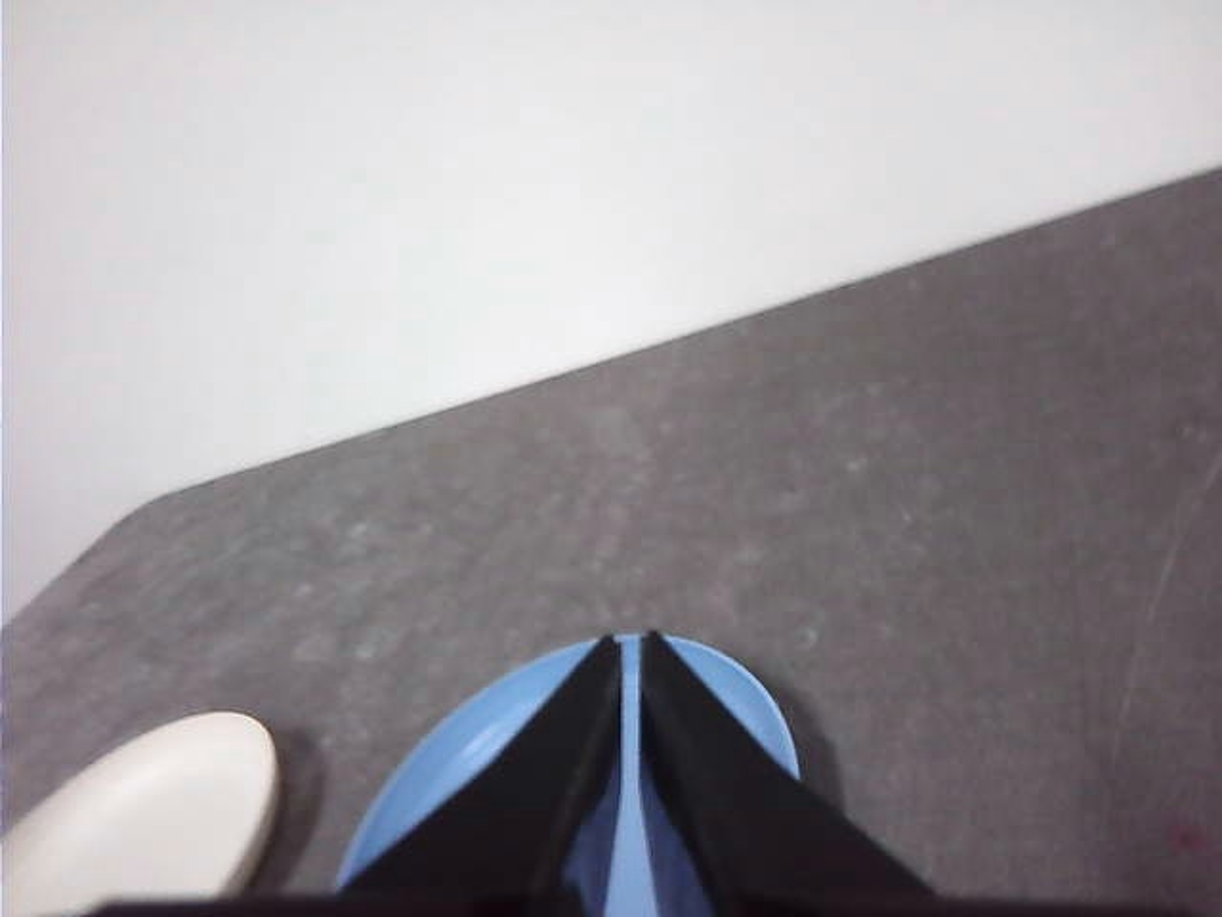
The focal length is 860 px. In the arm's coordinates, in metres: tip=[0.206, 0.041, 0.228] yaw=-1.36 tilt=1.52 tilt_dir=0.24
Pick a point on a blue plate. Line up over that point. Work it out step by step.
Blue plate: pixel (464, 744)
Spot straight below the gripper: below the image
Gap right in the image ≈ -0.163 m
Gap up in the image ≈ 0.223 m
Image right, in the arm's axes = (cos(yaw), sin(yaw)) = (cos(-1.36), sin(-1.36)) = (0.209, -0.978)
Image up, in the arm's axes = (-sin(yaw), cos(yaw)) = (0.978, 0.209)
Move = gap right × image right + gap up × image up = -0.163 × (0.209, -0.978) + 0.223 × (0.978, 0.209) = (0.184, 0.206) m
New position = tip + move = (0.206, 0.041) + (0.184, 0.206) = (0.390, 0.247) m
Distance to move = √(0.184² + 0.206²) = 0.276 m
Lined up to begin with (within 0.02 m)? 0.276 ≥ 0.02, so no
